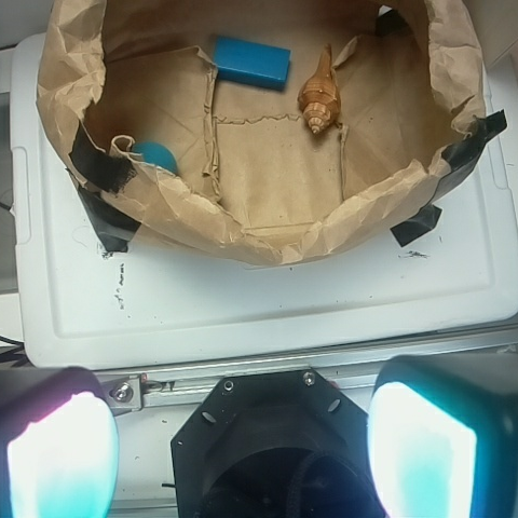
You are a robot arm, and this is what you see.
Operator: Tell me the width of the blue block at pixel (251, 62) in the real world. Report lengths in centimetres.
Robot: Width-wise, the blue block at pixel (251, 62) comes in at 3.4 cm.
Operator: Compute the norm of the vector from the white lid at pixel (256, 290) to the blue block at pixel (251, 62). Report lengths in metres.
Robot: The white lid at pixel (256, 290) and the blue block at pixel (251, 62) sit about 0.189 m from each other.
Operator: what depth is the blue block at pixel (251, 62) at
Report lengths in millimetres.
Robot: From where the picture was taken, the blue block at pixel (251, 62) is about 289 mm away.
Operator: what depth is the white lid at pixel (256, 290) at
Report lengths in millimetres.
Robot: Measured from the camera, the white lid at pixel (256, 290) is 291 mm away.
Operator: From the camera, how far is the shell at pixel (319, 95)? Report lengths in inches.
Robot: From where the picture was taken, the shell at pixel (319, 95) is about 10.8 in away.
